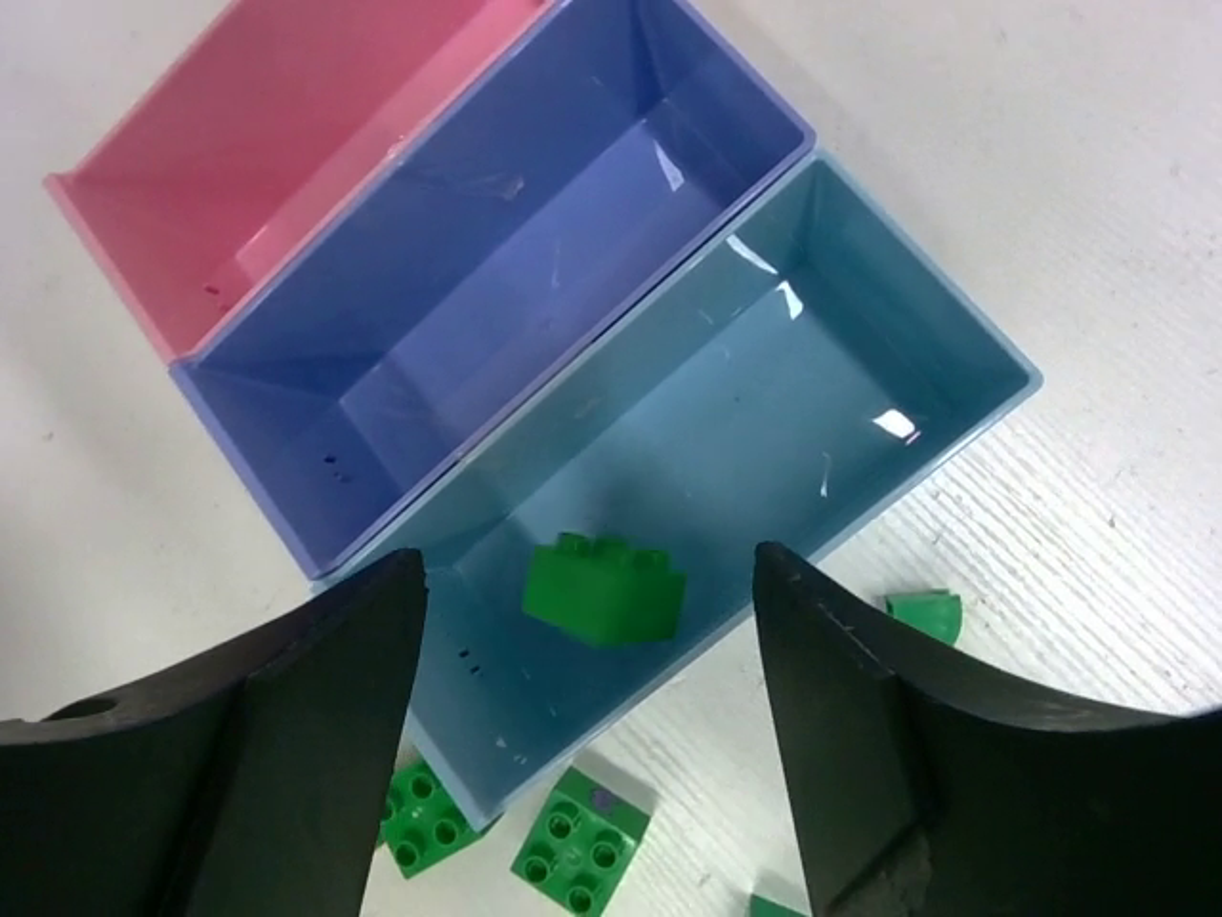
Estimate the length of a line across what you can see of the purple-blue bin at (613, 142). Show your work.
Physical size ≈ 16.4 cm
Opposite edges: (239, 473), (725, 42)
Size in pixels = √((725 − 239)² + (473 − 42)²) = 650 px
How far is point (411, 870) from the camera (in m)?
0.242
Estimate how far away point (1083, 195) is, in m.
0.227
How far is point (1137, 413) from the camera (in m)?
0.220
